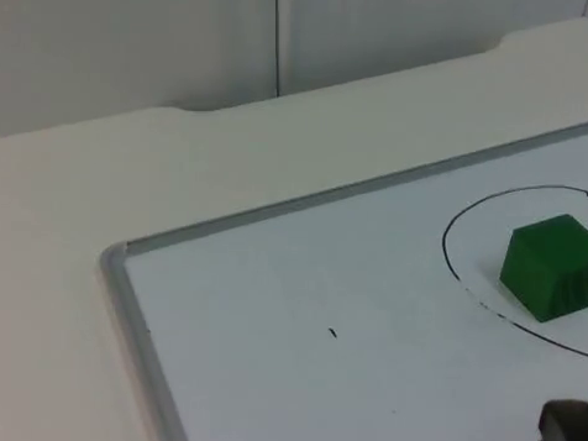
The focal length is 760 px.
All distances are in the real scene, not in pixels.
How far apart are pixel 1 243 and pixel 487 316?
1.255ft

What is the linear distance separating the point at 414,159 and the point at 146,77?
280mm

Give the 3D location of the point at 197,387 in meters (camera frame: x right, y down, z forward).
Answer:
(-0.064, 0.110, 0.497)

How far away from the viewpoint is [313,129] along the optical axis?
0.743 meters

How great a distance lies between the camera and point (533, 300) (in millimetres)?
539

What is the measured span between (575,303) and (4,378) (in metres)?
0.396

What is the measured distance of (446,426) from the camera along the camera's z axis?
47.2 centimetres

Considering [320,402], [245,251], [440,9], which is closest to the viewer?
[320,402]

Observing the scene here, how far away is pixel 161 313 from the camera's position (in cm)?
55.0

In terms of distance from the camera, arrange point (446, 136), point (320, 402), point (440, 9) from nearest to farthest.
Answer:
point (320, 402) → point (446, 136) → point (440, 9)

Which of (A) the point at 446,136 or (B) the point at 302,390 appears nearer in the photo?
(B) the point at 302,390

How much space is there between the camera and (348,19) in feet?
2.687

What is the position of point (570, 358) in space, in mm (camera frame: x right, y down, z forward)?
(187, 94, 514)

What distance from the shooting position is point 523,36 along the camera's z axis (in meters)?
0.908

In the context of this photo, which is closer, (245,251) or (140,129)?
(245,251)

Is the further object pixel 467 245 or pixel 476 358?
pixel 467 245

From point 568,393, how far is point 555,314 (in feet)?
0.215

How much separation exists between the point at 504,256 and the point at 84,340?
323mm

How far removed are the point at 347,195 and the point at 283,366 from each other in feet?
0.649

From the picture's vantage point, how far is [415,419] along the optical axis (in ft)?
1.562

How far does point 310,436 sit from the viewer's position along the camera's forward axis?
0.467 m

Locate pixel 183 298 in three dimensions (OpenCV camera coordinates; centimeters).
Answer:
(-8.2, 5.8, 56.1)

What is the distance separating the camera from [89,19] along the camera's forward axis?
0.704m
